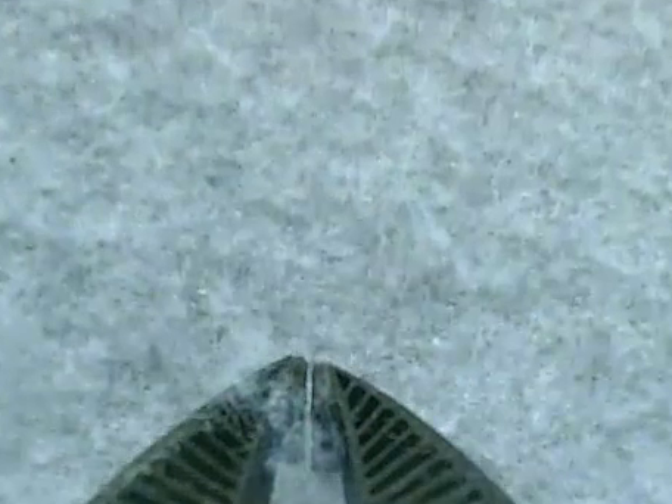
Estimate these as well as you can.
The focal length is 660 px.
Q: What's the distance to the point at x=647, y=215 from the camera position?
A: Measured from the camera, the point at x=647, y=215 is 0.142 m away.
Q: Calculate the distance from the point at x=330, y=500 to the point at x=647, y=215.
A: Taking depth into account, the point at x=330, y=500 and the point at x=647, y=215 are 0.090 m apart.
Q: Tell me the distance from the viewpoint to the point at x=607, y=408.
A: Seen from the camera, the point at x=607, y=408 lies at a depth of 0.136 m.
Q: What's the depth to the point at x=61, y=403?
A: Seen from the camera, the point at x=61, y=403 lies at a depth of 0.137 m.
Q: At what distance from the camera does the point at x=330, y=500 appear?
A: The range from the camera to the point at x=330, y=500 is 0.135 m.
Q: What's the depth of the point at x=649, y=56 in this frame?
A: From the lens, the point at x=649, y=56 is about 0.147 m away.
Q: Give me the range from the camera to the point at x=565, y=12.
A: The camera depth at the point at x=565, y=12 is 0.149 m.
